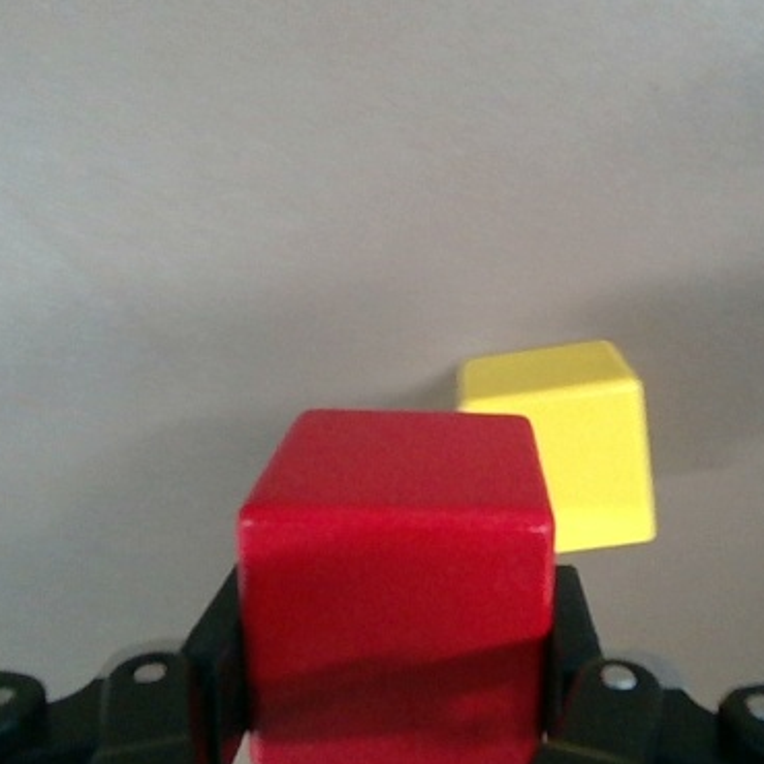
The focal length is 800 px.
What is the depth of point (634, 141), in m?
0.26
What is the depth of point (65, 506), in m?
0.29
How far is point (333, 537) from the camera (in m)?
0.12
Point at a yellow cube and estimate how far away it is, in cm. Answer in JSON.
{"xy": [562, 438], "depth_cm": 22.5}
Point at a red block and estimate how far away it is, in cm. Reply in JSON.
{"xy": [395, 579], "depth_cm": 12.6}
